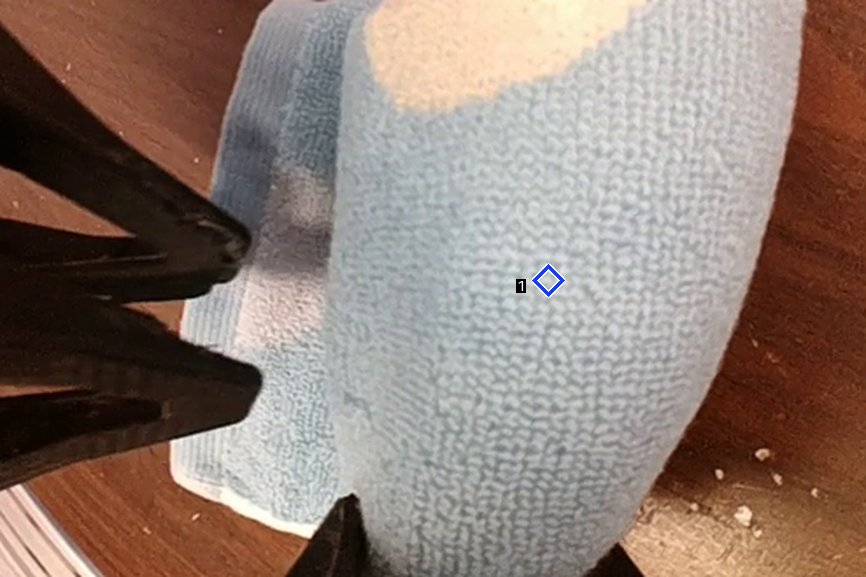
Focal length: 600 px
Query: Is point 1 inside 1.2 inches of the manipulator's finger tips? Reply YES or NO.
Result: NO
